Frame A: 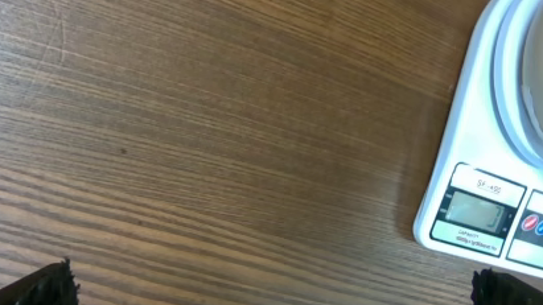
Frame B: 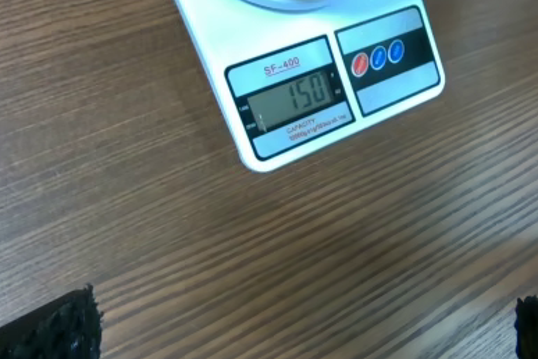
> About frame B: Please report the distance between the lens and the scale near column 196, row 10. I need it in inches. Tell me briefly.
9.4 in.
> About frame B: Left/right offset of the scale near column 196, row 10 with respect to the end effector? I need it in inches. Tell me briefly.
I'd say 2.6 in to the left.
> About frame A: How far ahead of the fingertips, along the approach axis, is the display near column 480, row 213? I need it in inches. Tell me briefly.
6.7 in ahead.
